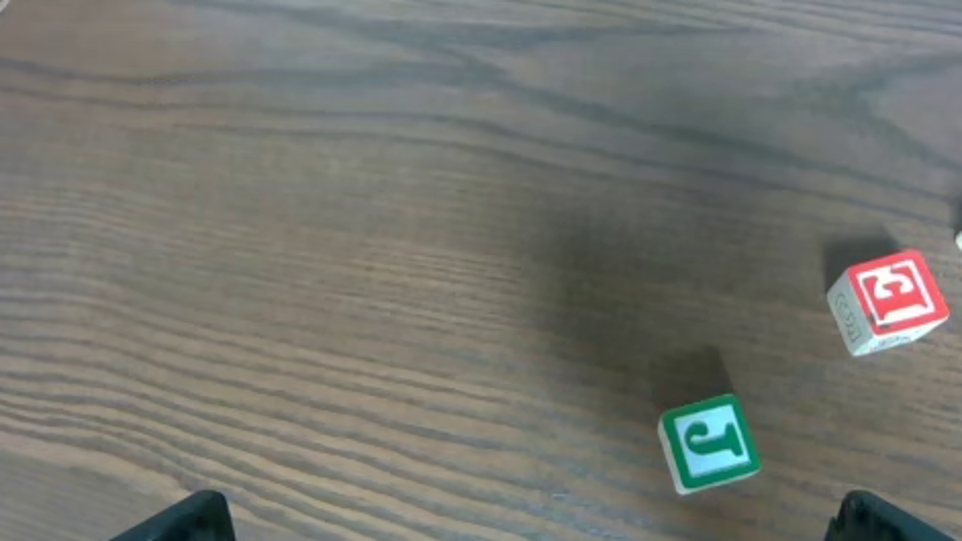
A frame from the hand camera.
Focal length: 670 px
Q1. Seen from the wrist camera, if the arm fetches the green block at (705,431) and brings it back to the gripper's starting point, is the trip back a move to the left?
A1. yes

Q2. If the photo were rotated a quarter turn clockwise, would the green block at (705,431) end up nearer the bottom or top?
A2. bottom

